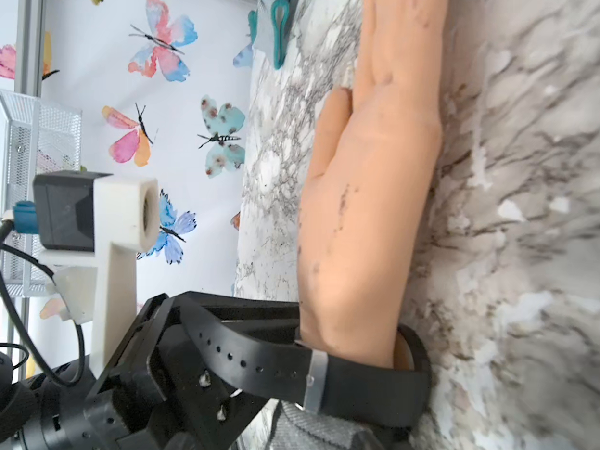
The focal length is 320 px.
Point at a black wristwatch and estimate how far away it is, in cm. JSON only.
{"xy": [332, 386], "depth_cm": 11.4}
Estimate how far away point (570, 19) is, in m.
0.09
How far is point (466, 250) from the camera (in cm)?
11.5
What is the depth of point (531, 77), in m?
0.10
